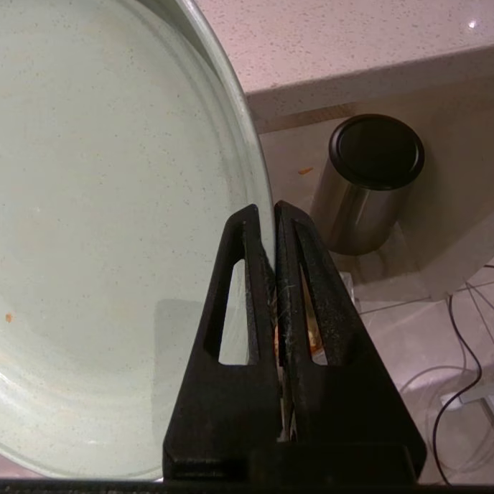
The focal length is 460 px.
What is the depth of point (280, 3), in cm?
44.0
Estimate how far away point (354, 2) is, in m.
0.437
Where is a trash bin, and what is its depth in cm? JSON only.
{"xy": [374, 166], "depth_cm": 100.4}
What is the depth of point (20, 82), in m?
0.166
